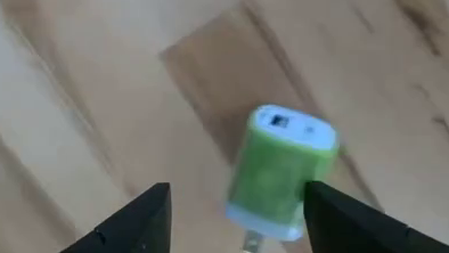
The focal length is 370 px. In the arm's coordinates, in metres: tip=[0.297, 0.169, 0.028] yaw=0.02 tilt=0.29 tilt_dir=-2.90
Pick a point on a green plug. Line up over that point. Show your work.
Green plug: pixel (280, 173)
Where the gripper would land: (249, 181)
Offset right in the image ≈ 0.010 m
Offset up in the image ≈ 0.005 m
Image right, in the arm's axes = (cos(yaw), sin(yaw)) = (cos(0.02), sin(0.02)) = (1.000, 0.020)
Image up, in the arm's axes = (-sin(yaw), cos(yaw)) = (-0.020, 1.000)
Move = offset right · image right + offset up · image up = 0.010 · (1.000, 0.020) + 0.005 · (-0.020, 1.000) = (0.010, 0.005) m
Goal = tip + move = (0.297, 0.169) + (0.010, 0.005) = (0.307, 0.174) m
Distance to move = √(0.010² + 0.005²) = 0.011 m
Lined up before moving (within 0.02 m)? 0.011 < 0.02, so yes
